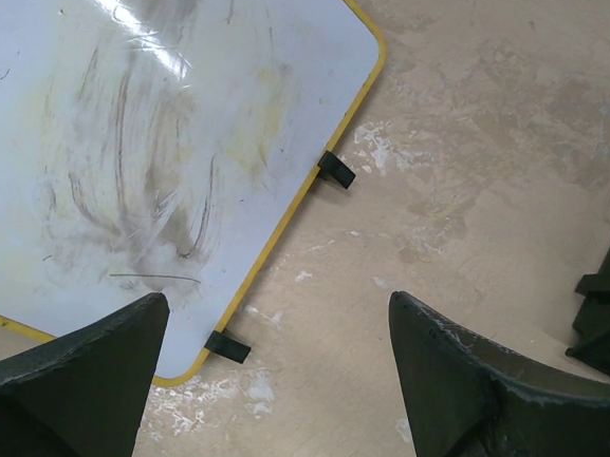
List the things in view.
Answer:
A smeared white board with a yellow edge, small black tabs on its edge, two dark gripper fingers, a mottled beige-brown surface and a dark object at the right edge are in view.
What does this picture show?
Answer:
A smeared white board with a yellow edge and small black tabs lies on a mottled beige-brown surface, with two dark gripper fingers reaching in from the bottom and a dark object at the right edge.
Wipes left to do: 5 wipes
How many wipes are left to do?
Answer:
There are 5 wipes left to do.
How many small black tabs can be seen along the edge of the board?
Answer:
There are two small black tabs.
i need the depth for the surface at (386, 313)
I need it in cm. A rough figure will do. Don't use digits.
Answer:
thirty-one centimetres
Give me the range from the camera to the surface at (142, 439). I need it in cm. A rough figure will do. Don't use digits.
Answer:
thirty centimetres
How far is the smeared whiteboard at (114, 134) from where the picture was taken, in cm? A rough figure will do. Don't use digits.
Answer:
twenty-four centimetres
Please tell me the depth of the surface at (130, 266) as seen from the camera. I need it in cm. A rough figure will do. Don't use digits.
Answer:
twenty-five centimetres
